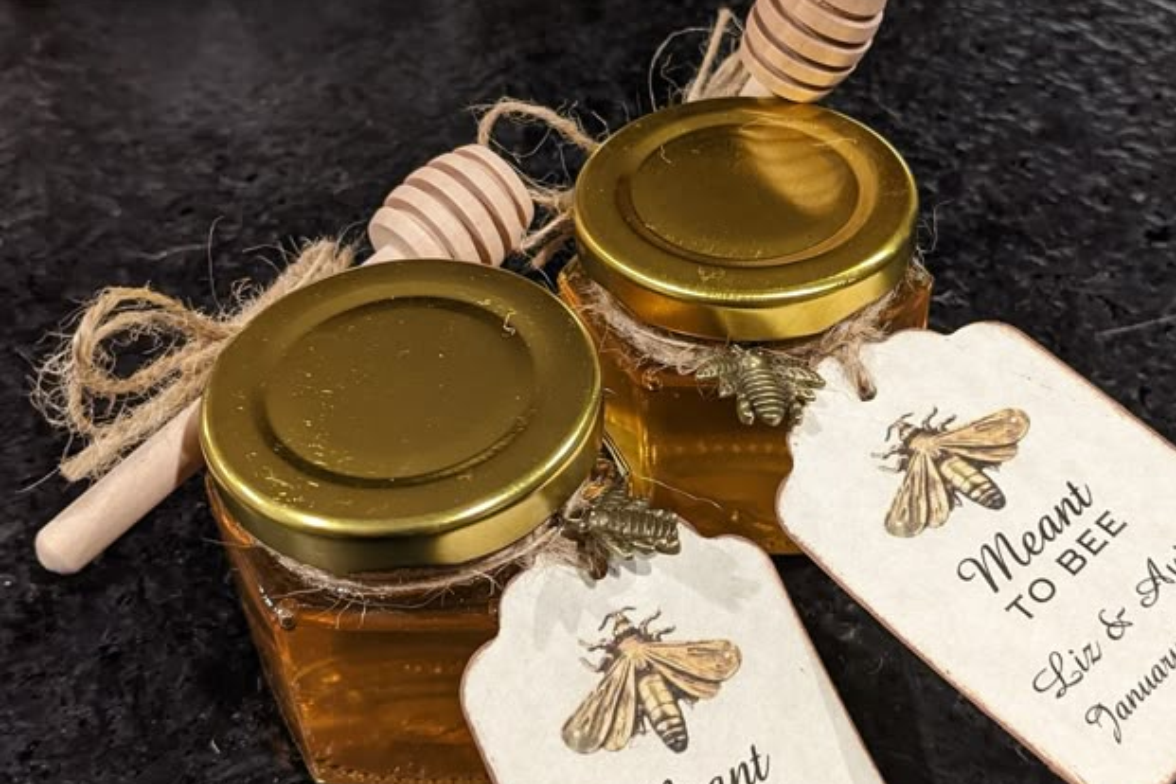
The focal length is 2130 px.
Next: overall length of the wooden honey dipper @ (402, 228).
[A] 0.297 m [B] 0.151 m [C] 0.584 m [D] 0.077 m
[D]
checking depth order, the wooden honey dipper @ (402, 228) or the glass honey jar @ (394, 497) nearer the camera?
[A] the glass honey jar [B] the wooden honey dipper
[A]
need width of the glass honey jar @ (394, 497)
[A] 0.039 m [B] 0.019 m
[A]
